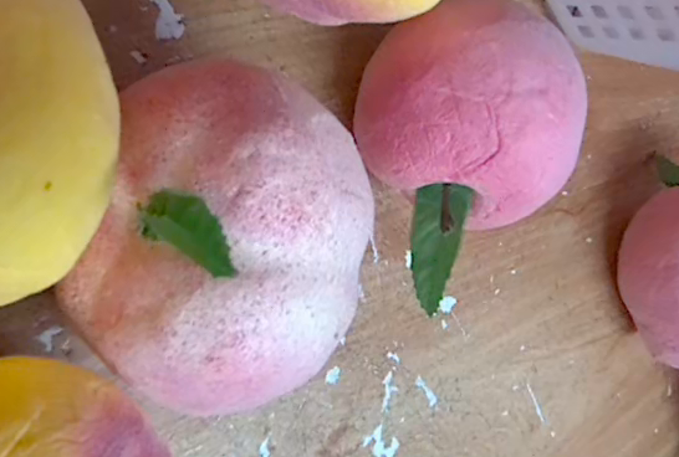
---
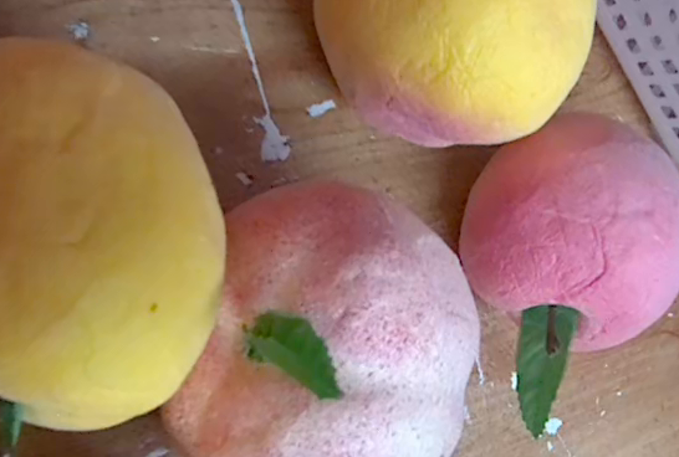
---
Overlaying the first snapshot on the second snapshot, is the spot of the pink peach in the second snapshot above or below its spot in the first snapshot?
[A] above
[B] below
[B] below

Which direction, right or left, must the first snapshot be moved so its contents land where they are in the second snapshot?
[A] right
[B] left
[A] right

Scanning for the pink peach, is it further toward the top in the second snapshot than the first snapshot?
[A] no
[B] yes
[A] no

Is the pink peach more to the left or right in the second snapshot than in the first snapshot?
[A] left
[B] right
[B] right

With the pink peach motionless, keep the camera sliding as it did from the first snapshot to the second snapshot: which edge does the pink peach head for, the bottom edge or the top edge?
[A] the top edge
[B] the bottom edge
[B] the bottom edge

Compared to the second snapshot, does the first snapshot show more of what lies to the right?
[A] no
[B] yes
[B] yes

